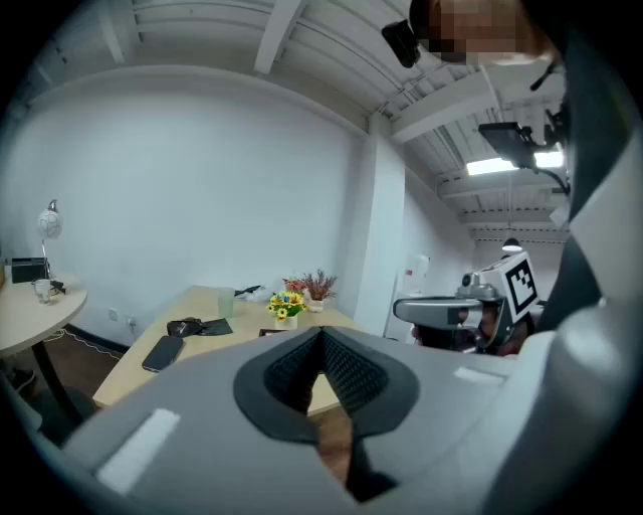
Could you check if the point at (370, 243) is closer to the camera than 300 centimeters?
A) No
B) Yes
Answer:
B
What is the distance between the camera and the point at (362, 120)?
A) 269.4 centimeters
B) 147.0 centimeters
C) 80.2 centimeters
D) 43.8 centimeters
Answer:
B
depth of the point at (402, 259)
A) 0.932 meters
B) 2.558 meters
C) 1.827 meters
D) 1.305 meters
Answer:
C
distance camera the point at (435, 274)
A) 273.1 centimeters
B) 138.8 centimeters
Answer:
A
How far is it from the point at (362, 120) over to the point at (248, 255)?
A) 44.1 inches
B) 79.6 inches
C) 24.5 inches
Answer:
B
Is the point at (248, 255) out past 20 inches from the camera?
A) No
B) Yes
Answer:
B
